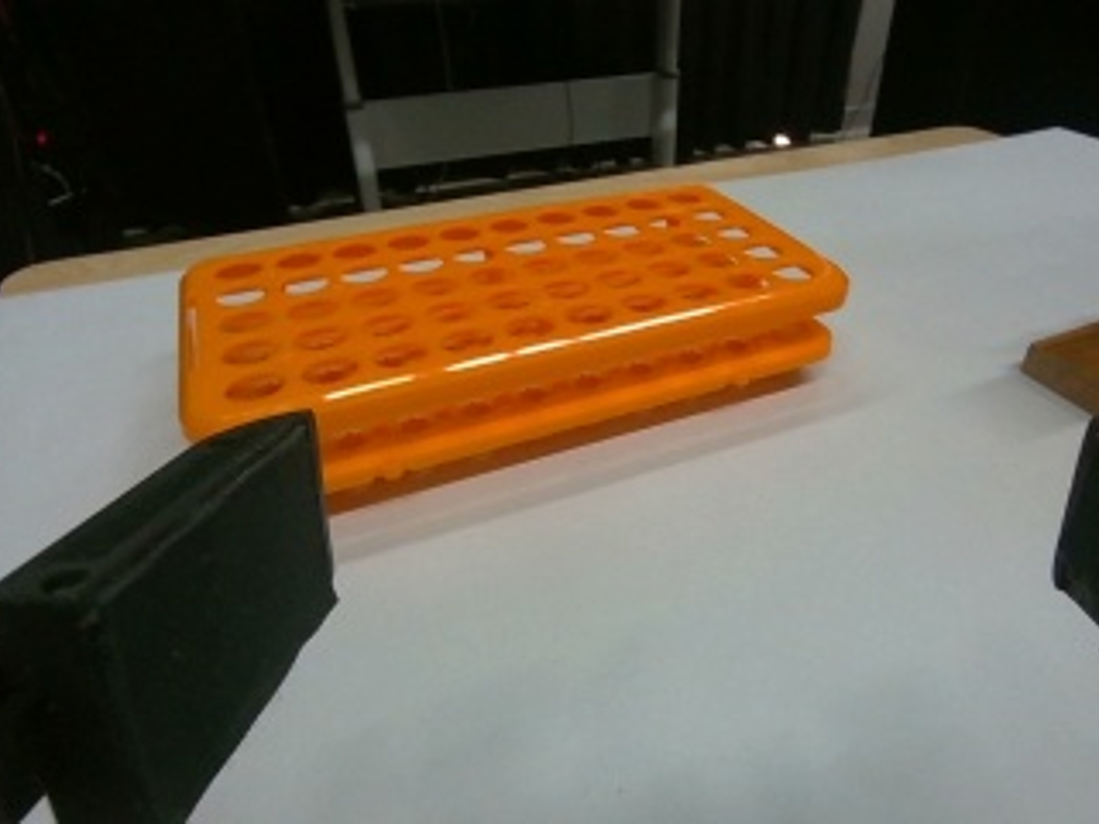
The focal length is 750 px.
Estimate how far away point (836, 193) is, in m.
0.517
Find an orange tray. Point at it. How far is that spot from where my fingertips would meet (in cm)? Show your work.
Where the fingertips would meet: pixel (685, 462), depth ≈ 11.4 cm
Orange tray: pixel (461, 334), depth ≈ 26.3 cm
Ahead = object depth - fingertip depth = 26.3 - 11.4 = 14.9 cm
Right of the fingertips ≈ -6.6 cm
Down from the fingertips ≈ -3.5 cm
Straight-line distance = sqrt(ahead^2 + right^2 + down^2) = sqrt(14.9^2 + (-6.6)^2 + (-3.5)^2) = 16.7 cm
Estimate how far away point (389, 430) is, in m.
0.251
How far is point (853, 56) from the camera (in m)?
2.562
